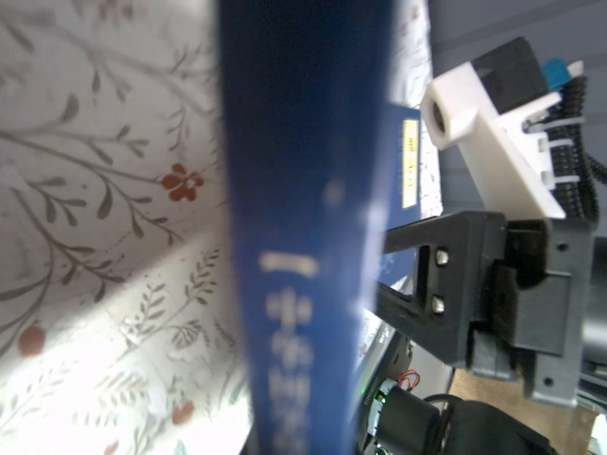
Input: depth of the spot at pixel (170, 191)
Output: approx. 12.0cm
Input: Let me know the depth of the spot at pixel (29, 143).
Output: approx. 8.5cm
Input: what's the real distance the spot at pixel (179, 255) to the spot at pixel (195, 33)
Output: approx. 10.2cm
